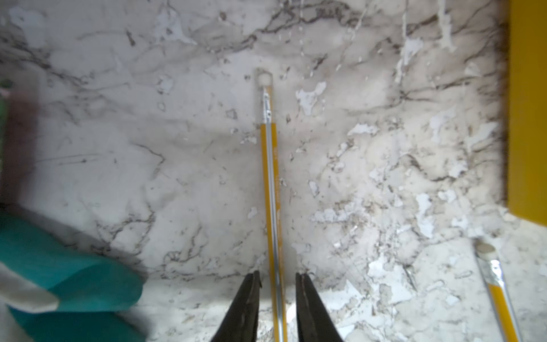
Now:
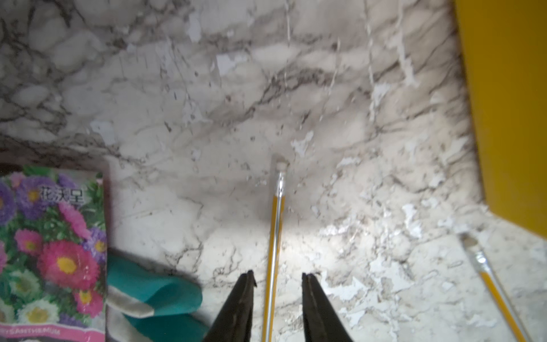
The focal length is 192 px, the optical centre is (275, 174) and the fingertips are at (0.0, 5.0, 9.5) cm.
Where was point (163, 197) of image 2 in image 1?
[106, 139]
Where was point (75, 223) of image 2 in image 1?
out of view
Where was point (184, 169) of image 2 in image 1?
[145, 103]
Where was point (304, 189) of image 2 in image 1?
[303, 156]
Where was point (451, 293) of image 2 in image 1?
[454, 310]
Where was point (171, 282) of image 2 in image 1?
[98, 264]
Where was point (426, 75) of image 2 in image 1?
[464, 39]
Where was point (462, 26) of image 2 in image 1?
out of view
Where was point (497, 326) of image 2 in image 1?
out of view
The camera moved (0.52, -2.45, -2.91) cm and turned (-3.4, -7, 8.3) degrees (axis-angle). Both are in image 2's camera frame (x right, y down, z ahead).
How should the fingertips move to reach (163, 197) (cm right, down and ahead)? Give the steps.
Same point in image 1: (106, 139)
Lens distortion: small
Without the rotation = (106, 139) rotated by (3.4, 7, -8.3) degrees = (139, 152)
Parallax in y = 152 - 197 = -45 px
Pixels from centre = 152 - 174 = -22 px
Depth = (focal length * move down - pixels from centre * move ahead) / parallax = (192 * (-2.45) - (-22) * (-2.91)) / (-45) = (-470.4 - 64.02) / (-45) = -534.42 / (-45) = 11.9 cm
Right of the camera = (x - centre x) * depth / focal length = (163 - 275) * 11.9 / 192 = -6.9 cm
Down from the camera = (y - centre y) * depth / focal length = (197 - 174) * 11.9 / 192 = 1.4 cm
From the fingertips = (right, down, depth) - fingertips = (-6.9, 1.4, 11.9) - (0.0, 5.0, 9.5) = (-6.9, -3.6, 2.4) cm
Is that point where the fingertips would close? no
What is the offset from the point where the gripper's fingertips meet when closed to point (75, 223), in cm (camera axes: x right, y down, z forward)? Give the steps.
Same point in image 1: out of view, so can't triangulate
Depth by eye: about 11.9 cm
Right of the camera: about -12.5 cm
Down from the camera: about 2.8 cm
From the fingertips = (right, down, depth) - fingertips = (-12.5, 2.8, 11.9) - (0.0, 5.0, 9.5) = (-12.5, -2.2, 2.4) cm
Is that point where the fingertips would close? no
